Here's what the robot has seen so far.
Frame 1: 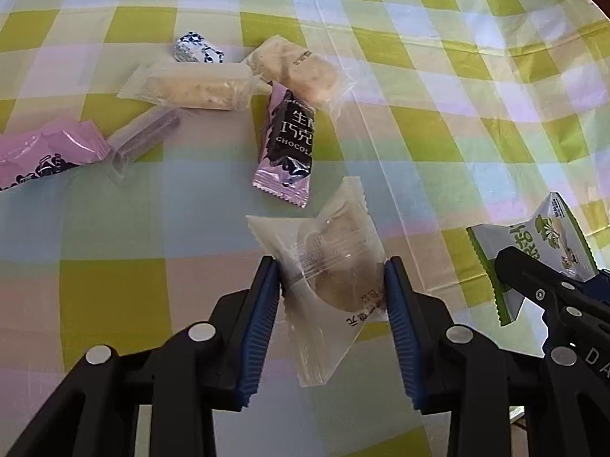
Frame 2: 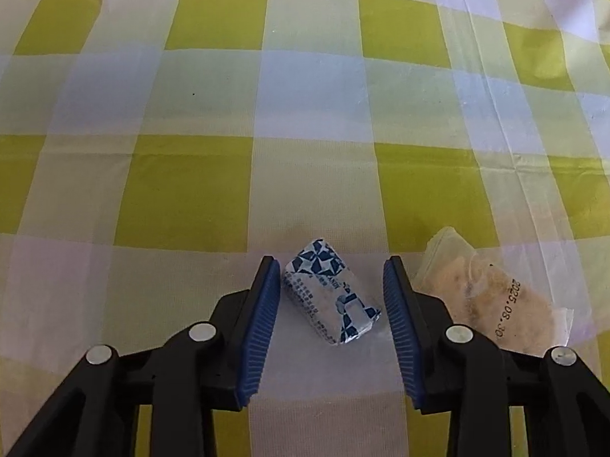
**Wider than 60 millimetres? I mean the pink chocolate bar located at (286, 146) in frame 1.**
No.

